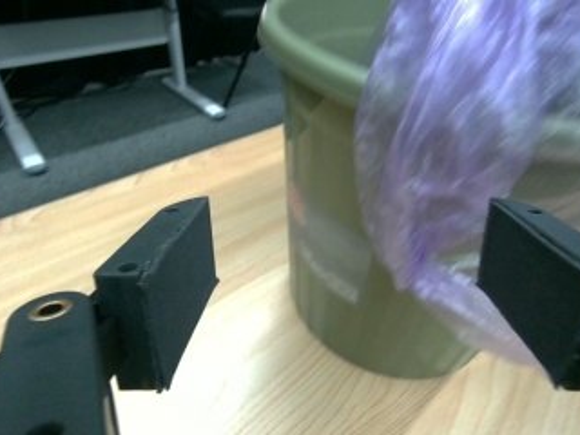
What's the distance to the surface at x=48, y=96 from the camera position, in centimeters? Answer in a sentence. From where the picture was taken, the surface at x=48, y=96 is about 188.0 cm away.
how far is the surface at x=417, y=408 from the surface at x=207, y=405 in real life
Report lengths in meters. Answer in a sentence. The vector from the surface at x=207, y=405 to the surface at x=417, y=408 has a length of 0.131 m.
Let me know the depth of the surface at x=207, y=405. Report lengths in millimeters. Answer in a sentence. In camera coordinates, the surface at x=207, y=405 has a depth of 240 mm.
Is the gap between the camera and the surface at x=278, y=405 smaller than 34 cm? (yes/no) Yes.
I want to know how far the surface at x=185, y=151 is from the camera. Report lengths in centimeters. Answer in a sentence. Relative to the camera, the surface at x=185, y=151 sits at a depth of 165.3 cm.
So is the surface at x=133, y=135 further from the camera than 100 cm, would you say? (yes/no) Yes.
